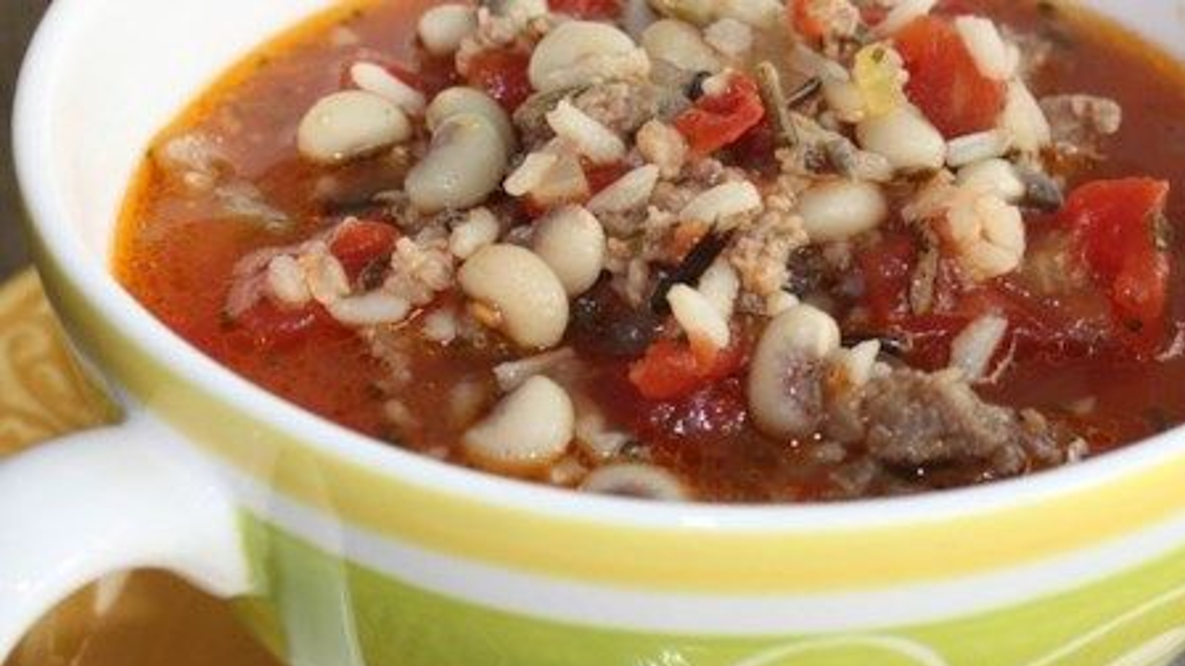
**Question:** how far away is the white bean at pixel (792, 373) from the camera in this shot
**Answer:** Approx. 26.4 centimeters

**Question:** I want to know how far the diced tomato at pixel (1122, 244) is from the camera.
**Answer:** Approx. 28.4 centimeters

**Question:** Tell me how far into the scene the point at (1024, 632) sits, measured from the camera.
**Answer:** Approx. 24.0 centimeters

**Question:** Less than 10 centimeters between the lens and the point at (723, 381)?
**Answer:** No

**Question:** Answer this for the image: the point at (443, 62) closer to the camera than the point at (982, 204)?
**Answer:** No

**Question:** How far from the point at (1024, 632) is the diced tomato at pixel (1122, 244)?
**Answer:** Approx. 5.6 centimeters

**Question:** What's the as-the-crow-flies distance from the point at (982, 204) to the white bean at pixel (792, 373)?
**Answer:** Approx. 2.6 centimeters

